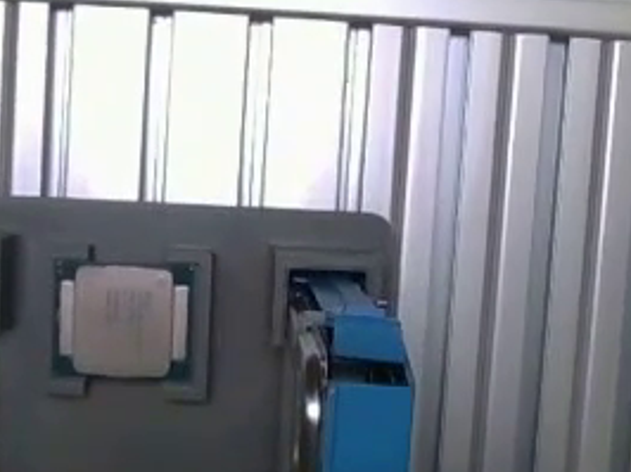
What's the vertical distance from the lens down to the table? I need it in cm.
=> The camera is at 37.6cm.
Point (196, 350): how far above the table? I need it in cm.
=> Its height is 1.7cm.
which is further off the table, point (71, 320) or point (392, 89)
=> It's point (71, 320).
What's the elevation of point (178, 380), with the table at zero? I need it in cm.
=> It's 1.6cm up.
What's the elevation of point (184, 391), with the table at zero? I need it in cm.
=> It's 1.7cm up.
